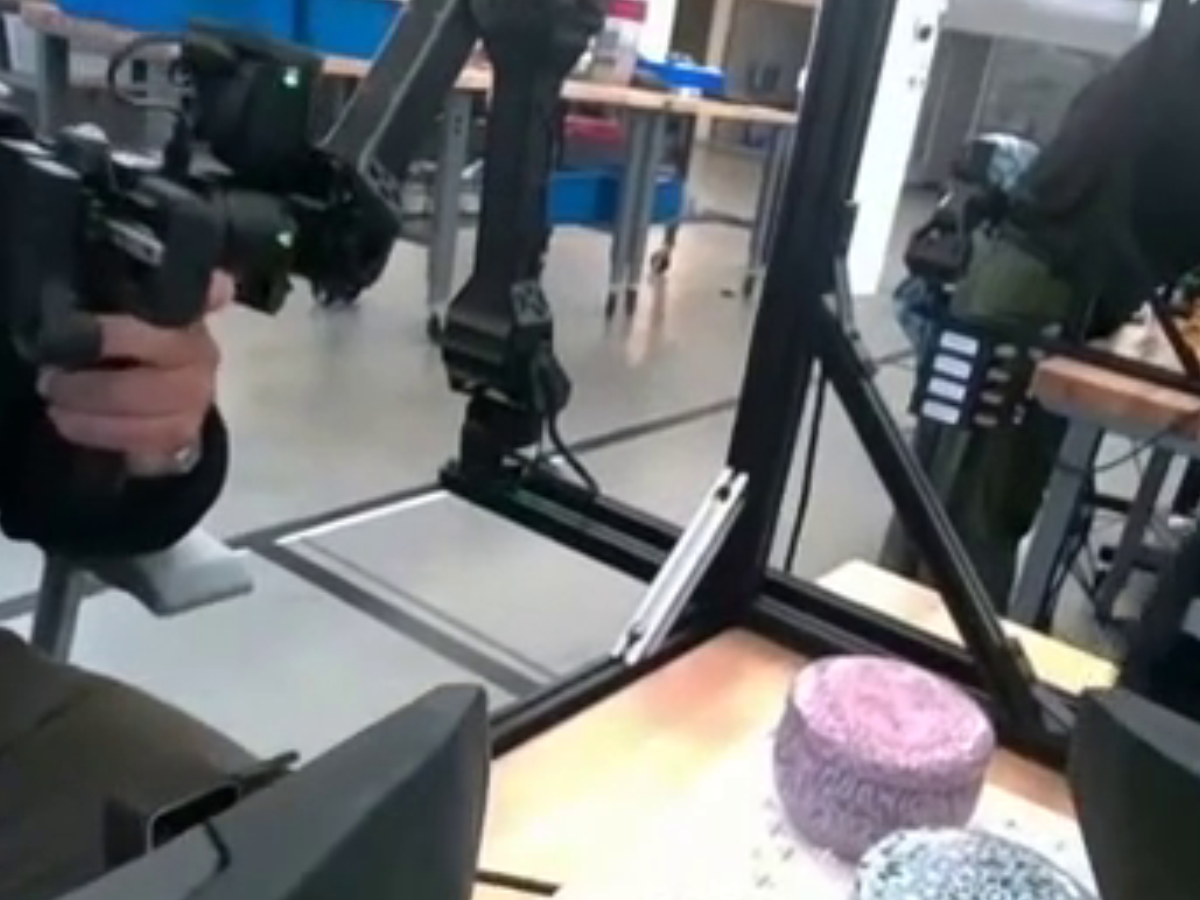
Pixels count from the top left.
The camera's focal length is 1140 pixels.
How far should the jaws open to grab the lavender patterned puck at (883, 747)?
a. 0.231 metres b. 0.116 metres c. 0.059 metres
c
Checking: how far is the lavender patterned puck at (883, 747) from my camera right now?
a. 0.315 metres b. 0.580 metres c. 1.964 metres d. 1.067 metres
a
